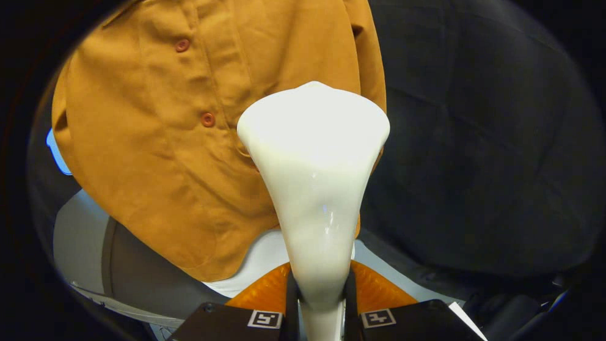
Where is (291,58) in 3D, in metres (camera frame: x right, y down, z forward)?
(-0.012, -0.110, 0.147)

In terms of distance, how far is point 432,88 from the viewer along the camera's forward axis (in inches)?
18.39

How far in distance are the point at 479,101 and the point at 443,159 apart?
0.257 m

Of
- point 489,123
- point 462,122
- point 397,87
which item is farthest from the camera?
point 397,87

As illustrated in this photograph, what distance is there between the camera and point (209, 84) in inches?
5.22

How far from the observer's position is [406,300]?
7.0 centimetres

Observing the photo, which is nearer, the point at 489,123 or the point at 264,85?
the point at 264,85

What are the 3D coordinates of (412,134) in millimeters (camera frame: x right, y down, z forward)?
(362, -143, 593)

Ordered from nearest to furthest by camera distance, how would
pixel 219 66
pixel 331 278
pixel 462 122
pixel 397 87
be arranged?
pixel 331 278
pixel 219 66
pixel 462 122
pixel 397 87

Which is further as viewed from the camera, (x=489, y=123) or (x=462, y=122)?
(x=462, y=122)

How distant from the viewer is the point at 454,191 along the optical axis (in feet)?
1.698

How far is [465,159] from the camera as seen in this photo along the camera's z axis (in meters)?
0.459

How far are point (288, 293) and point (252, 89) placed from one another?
167mm

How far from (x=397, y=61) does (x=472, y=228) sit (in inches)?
27.50

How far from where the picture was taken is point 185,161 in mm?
154

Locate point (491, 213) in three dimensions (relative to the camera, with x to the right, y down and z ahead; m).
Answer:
(0.583, 0.148, 0.400)

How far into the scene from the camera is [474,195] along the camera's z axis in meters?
0.454

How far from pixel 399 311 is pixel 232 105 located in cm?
18.5

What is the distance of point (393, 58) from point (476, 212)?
0.646m

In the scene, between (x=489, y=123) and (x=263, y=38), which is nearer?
(x=263, y=38)

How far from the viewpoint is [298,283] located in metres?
0.111

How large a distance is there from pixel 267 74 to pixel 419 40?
1.958ft

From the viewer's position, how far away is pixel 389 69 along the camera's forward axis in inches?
21.52
